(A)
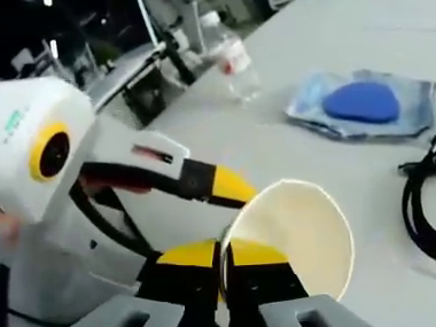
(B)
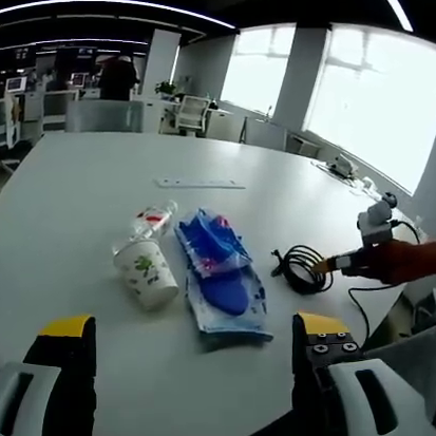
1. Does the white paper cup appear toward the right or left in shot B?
Left
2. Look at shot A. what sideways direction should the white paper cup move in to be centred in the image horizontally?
Left
